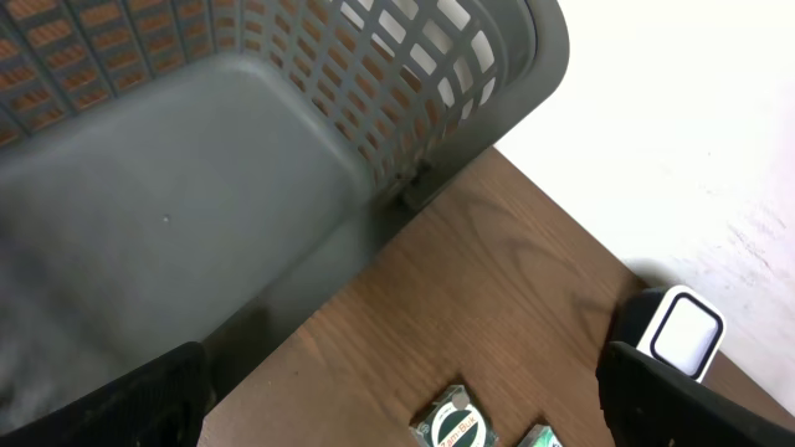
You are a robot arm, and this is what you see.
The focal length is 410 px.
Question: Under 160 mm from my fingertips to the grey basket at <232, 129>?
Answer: No.

